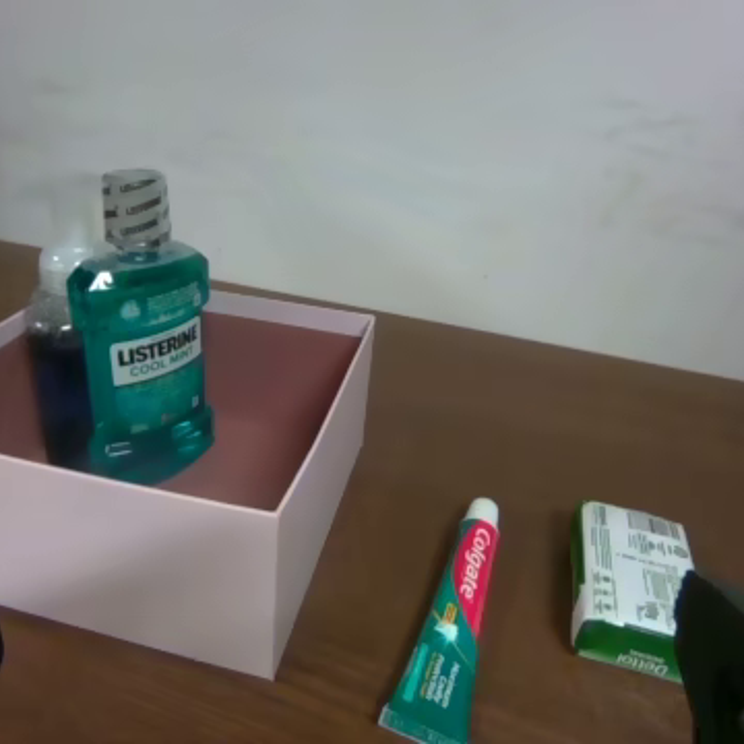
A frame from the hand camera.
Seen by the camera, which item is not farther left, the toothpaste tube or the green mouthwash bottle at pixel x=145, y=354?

the toothpaste tube

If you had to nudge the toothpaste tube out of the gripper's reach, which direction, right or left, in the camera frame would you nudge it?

right

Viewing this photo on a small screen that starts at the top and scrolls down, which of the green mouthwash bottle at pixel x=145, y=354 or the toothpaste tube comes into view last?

the toothpaste tube

